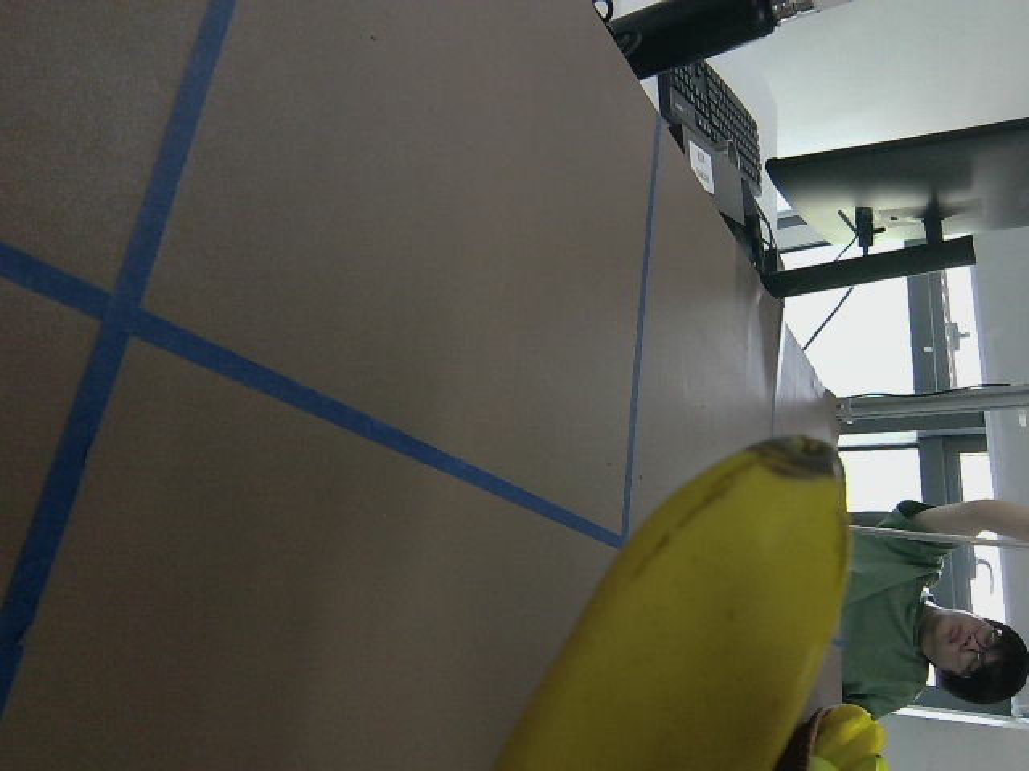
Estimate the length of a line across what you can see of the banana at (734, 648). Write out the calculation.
Real span ≈ 3.6 cm
Endpoints: (605, 575), (808, 690)
Apparent span = √((808 − 605)² + (690 − 575)²) = 233 px
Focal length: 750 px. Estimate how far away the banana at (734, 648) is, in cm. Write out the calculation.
Depth = focal length × real span / apparent span = 750 × 3.6 / 233 = 11.6 cm
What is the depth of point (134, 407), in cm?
24.9
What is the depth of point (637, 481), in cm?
58.2
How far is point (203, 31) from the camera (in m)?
0.28
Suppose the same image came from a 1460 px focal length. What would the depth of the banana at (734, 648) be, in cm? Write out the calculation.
Depth = focal length × real span / apparent span = 1460 × 3.6 / 233 = 22.6 cm
